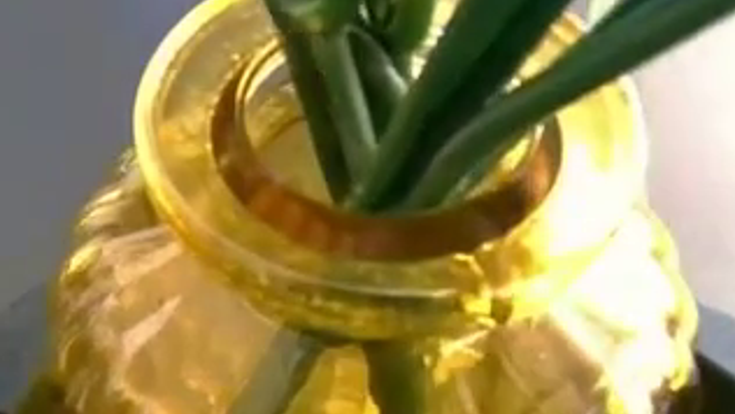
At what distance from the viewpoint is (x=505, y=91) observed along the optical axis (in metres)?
0.062

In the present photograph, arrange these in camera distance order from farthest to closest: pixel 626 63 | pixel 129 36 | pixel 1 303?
pixel 129 36 > pixel 1 303 > pixel 626 63

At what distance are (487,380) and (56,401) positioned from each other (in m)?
0.037

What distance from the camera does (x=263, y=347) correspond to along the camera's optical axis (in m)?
0.069

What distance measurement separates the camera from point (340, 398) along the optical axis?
0.068m

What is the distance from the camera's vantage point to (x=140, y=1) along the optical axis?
0.258 metres

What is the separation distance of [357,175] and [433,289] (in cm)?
1.3

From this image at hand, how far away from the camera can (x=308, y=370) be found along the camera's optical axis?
6.8 cm

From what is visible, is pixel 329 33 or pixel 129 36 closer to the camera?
pixel 329 33

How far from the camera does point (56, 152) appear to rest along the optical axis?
19.9 cm

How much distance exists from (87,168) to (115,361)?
13.8 cm

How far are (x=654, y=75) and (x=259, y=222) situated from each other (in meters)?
0.225

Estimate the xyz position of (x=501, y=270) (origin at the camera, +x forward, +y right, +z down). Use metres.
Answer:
(0.068, 0.011, 0.005)

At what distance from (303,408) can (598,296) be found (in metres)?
0.030

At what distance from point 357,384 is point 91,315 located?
0.089 ft

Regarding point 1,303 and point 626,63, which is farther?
point 1,303

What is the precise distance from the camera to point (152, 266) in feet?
0.243

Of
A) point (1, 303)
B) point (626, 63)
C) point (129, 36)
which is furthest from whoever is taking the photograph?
point (129, 36)

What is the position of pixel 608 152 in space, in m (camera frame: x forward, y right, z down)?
(0.075, 0.023, -0.005)

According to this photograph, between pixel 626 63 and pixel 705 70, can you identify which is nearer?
pixel 626 63

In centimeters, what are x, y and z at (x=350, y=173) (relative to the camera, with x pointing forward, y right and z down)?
(7.2, -0.2, -0.3)

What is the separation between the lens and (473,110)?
2.48 inches

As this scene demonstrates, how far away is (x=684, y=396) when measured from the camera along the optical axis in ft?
0.247
